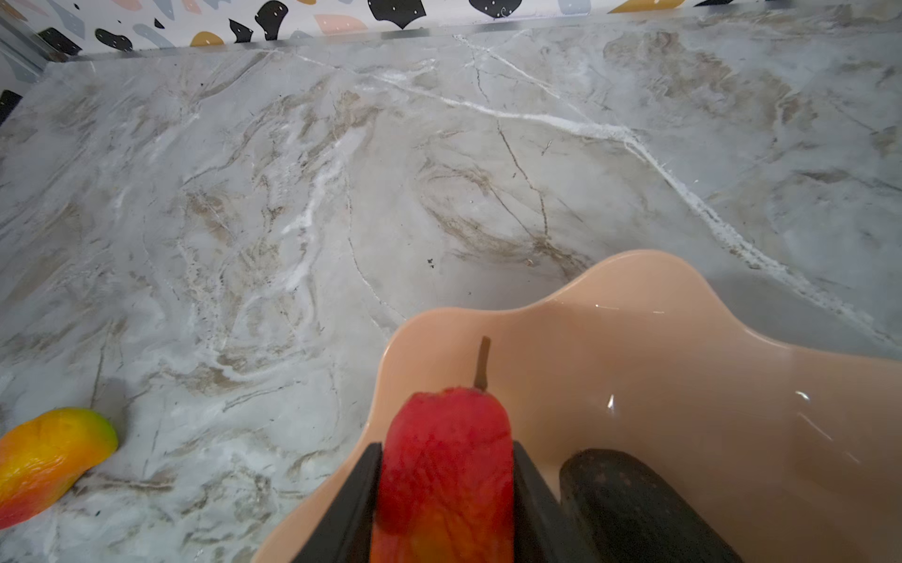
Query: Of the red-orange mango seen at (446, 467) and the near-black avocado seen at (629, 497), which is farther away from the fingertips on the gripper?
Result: the near-black avocado
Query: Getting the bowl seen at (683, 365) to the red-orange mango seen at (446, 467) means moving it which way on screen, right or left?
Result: left
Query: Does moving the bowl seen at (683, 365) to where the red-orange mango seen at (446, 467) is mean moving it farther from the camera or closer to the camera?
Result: closer
